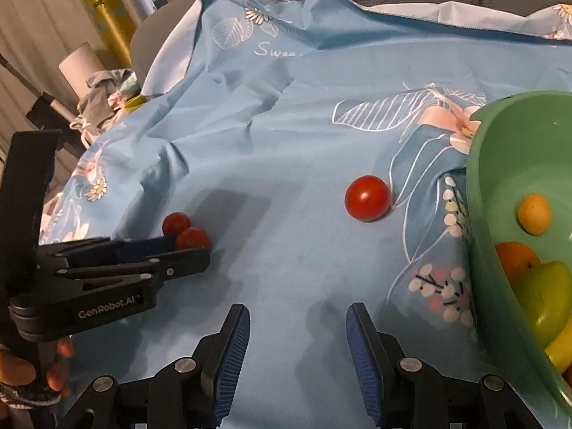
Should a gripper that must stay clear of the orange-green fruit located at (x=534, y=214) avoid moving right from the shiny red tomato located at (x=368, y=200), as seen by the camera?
yes
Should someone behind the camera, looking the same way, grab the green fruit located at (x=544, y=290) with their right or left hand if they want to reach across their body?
left
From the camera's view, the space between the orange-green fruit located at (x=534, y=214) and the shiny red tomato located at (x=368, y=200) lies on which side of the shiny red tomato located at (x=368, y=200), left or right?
right
